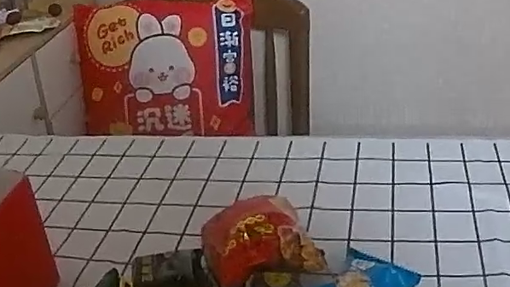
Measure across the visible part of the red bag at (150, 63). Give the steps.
Physical span ≈ 33.9 cm
Opposite edges: (81, 65), (251, 62)
Apparent span = √((251 - 81)² + (65 - 62)²) = 170 px
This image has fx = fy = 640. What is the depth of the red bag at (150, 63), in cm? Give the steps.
Depth = focal length · physical span / apparent span = 640 · 33.9 / 170 = 127.6 cm
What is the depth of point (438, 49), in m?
1.312
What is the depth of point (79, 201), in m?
0.630
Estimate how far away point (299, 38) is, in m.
1.216
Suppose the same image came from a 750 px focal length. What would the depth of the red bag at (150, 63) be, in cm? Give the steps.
Depth = focal length · physical span / apparent span = 750 · 33.9 / 170 = 149.6 cm
